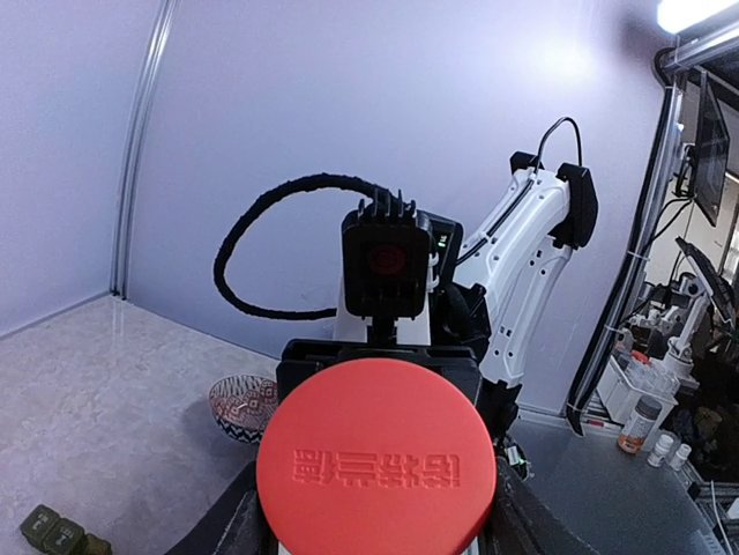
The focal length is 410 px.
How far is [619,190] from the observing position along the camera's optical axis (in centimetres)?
63.9

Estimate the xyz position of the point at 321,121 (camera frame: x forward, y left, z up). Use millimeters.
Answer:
(690, 88, 279)

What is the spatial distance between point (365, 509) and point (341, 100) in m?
0.70

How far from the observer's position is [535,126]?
639 mm

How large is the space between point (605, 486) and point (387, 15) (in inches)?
34.99

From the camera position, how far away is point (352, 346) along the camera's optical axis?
0.675 feet

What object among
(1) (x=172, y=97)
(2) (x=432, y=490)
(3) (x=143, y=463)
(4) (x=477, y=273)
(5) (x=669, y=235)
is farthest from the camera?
(1) (x=172, y=97)

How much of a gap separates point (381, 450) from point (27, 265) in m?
0.76

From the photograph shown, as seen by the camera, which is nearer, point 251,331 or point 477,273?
point 477,273

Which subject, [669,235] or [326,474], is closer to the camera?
[326,474]

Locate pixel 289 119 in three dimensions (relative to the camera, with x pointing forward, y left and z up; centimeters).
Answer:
(69.7, 14.9, 28.8)

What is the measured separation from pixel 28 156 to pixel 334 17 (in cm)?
58.8

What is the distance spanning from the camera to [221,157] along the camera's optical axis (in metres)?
0.73

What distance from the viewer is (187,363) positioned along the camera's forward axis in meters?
0.62

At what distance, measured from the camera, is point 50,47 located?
1.435 feet

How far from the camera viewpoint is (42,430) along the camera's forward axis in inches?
14.13

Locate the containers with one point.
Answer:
[51,532]

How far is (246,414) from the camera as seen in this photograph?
0.52 m
